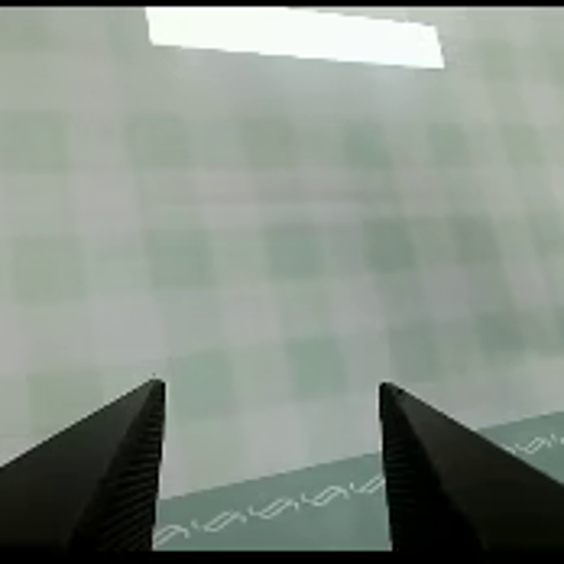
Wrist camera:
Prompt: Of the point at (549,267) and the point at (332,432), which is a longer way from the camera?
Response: The point at (549,267)

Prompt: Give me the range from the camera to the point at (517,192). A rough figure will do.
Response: 60 cm

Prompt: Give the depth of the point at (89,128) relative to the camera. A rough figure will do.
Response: 46 cm

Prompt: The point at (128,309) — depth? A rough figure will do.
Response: 44 cm

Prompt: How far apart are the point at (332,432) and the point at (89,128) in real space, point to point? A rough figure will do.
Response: 23 cm

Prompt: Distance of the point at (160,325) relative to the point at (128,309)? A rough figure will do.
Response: 2 cm

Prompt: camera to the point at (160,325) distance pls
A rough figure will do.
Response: 45 cm

